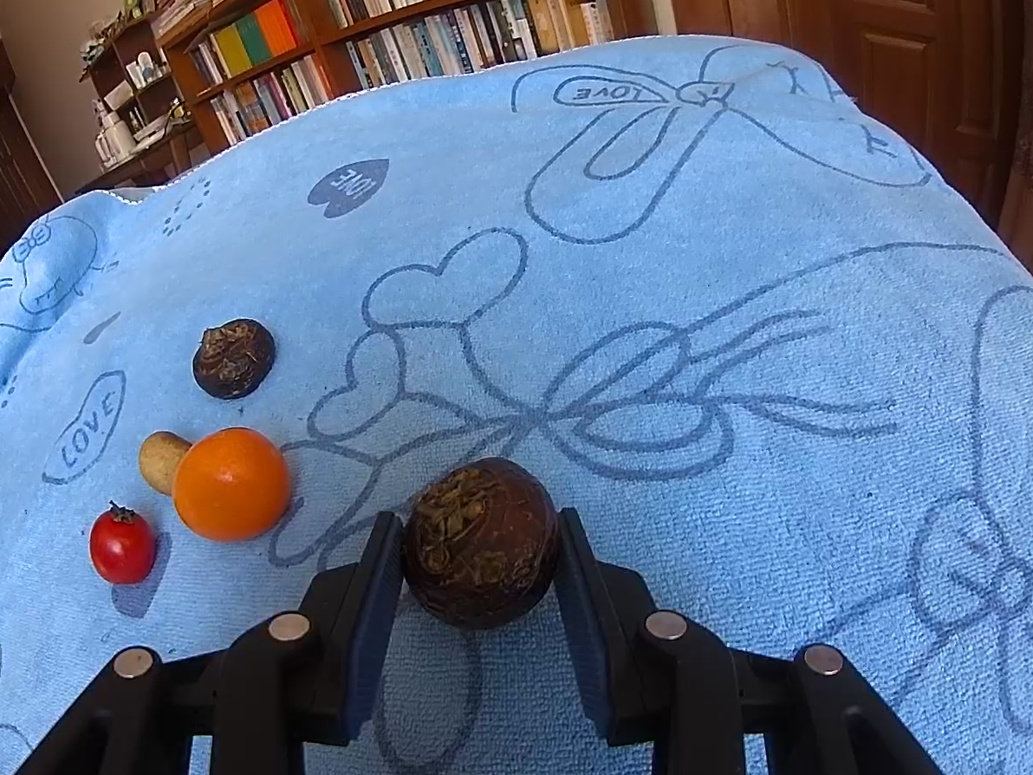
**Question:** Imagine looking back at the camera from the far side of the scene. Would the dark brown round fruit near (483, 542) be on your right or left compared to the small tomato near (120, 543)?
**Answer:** left

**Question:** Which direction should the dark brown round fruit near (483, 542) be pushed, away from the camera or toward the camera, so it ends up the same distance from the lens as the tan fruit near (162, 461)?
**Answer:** away from the camera

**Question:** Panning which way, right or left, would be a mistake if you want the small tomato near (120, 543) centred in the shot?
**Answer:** right

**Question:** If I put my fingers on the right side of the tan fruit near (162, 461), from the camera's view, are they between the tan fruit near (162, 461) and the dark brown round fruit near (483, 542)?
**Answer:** yes

